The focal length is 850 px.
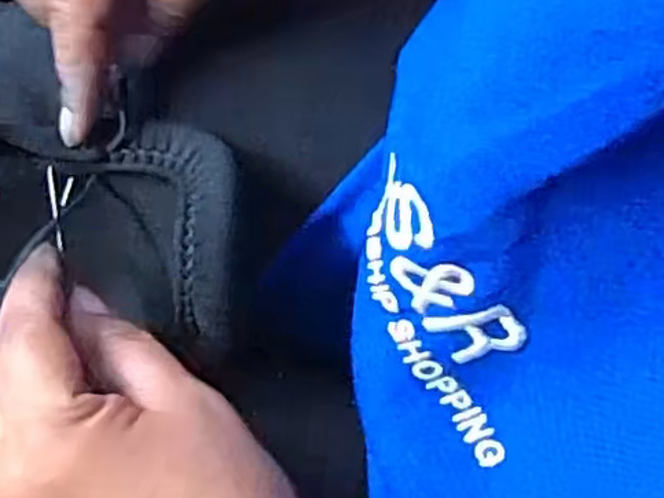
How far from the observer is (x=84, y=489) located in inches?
7.80

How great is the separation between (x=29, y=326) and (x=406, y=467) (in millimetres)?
105

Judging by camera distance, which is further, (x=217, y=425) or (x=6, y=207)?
(x=6, y=207)

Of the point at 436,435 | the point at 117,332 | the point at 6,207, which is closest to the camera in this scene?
the point at 436,435

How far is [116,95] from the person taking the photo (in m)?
0.288

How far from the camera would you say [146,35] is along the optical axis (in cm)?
27.7

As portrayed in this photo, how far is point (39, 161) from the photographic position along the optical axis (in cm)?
27.3

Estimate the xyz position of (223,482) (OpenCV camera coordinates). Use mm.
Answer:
(-28, 59, 214)

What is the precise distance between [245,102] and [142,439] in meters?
0.134

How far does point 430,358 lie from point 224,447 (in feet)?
0.240

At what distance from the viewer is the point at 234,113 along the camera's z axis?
0.297 meters

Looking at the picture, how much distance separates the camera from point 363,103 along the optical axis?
302 mm

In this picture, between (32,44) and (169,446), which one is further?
(32,44)

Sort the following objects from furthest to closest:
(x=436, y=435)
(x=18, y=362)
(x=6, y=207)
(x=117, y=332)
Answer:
(x=6, y=207) > (x=117, y=332) > (x=18, y=362) > (x=436, y=435)

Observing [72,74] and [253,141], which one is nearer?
[72,74]

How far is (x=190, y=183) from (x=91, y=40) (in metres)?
0.056

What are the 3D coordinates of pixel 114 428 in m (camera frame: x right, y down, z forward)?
(-0.054, 0.045, 0.208)

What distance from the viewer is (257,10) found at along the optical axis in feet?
1.018

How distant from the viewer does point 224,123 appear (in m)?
0.296

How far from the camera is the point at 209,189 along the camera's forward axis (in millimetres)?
278

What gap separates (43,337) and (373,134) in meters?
0.137

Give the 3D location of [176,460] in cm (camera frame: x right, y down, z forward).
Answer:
(-3.9, 5.3, 21.2)

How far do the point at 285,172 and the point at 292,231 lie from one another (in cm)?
2.1
